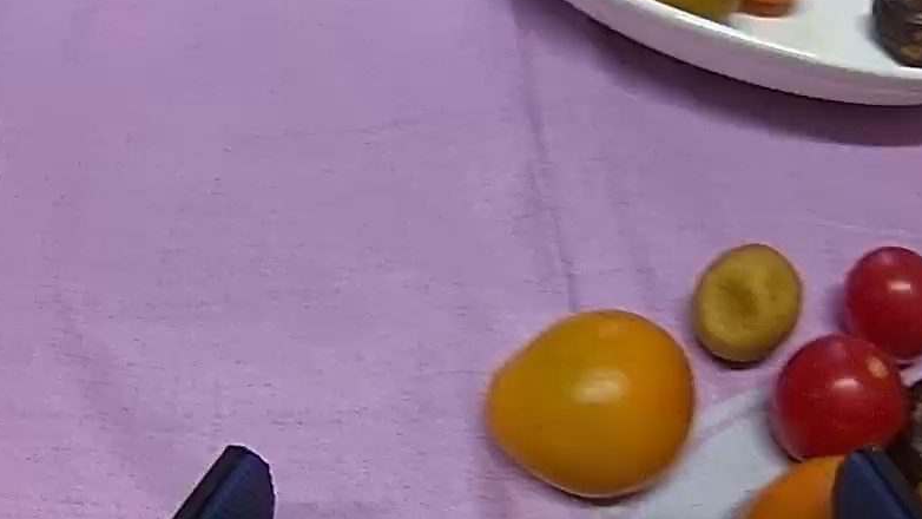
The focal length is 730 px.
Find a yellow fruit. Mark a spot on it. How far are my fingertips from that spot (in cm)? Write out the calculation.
Where the fingertips would meet: pixel (549, 448), depth ≈ 13.1 cm
Yellow fruit: pixel (592, 403), depth ≈ 13.0 cm
Forward = object depth - fingertip depth = 13.0 - 13.1 = -0.1 cm
Right of the fingertips ≈ 0.8 cm
Down from the fingertips ≈ -0.9 cm
Distance = √(forward² + right² + down²) = √((-0.1)² + 0.8² + (-0.9)²) = 1.2 cm
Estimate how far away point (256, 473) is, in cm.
10.7
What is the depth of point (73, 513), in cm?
13.1
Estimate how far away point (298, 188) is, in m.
0.197
